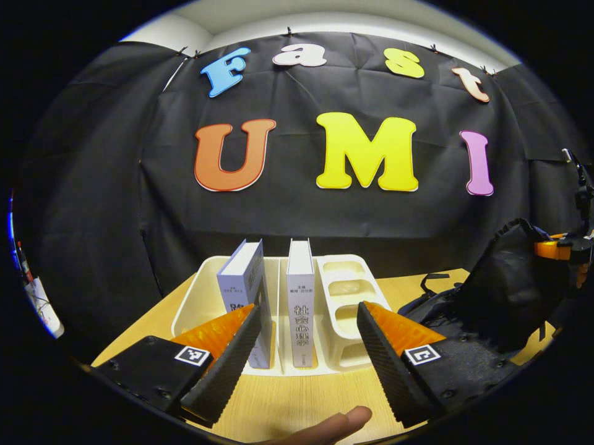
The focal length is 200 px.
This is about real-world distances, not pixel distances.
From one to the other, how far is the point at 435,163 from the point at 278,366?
2.527 feet

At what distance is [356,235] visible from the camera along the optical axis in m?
0.577

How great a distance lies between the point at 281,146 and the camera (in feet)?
1.879

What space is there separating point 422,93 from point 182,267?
4.005 feet

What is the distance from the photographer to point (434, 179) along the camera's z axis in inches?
20.62

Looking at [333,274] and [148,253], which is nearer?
[333,274]

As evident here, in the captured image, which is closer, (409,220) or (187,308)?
(187,308)

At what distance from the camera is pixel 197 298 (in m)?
0.300

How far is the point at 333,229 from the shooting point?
58.6 centimetres

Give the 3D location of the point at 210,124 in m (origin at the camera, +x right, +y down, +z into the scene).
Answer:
(-0.315, -0.397, 0.570)

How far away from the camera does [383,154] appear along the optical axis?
0.533 meters

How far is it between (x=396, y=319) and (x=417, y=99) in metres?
0.785

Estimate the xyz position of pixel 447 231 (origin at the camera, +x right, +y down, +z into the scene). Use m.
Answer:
(0.540, 0.035, 0.552)

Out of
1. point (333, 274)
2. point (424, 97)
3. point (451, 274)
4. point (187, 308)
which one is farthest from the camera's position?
point (451, 274)

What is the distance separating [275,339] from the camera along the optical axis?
34.8 centimetres

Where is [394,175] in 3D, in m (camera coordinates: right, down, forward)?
(0.301, -0.170, 0.541)

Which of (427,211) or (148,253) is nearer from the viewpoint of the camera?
(427,211)

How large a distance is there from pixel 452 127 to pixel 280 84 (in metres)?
0.667

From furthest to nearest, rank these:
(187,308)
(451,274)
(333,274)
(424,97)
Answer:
(451,274), (424,97), (333,274), (187,308)

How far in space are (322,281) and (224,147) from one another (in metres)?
0.556

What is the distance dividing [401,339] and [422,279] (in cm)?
64.6

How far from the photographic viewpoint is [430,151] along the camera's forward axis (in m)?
0.507

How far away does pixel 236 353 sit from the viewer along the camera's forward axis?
8.3 cm
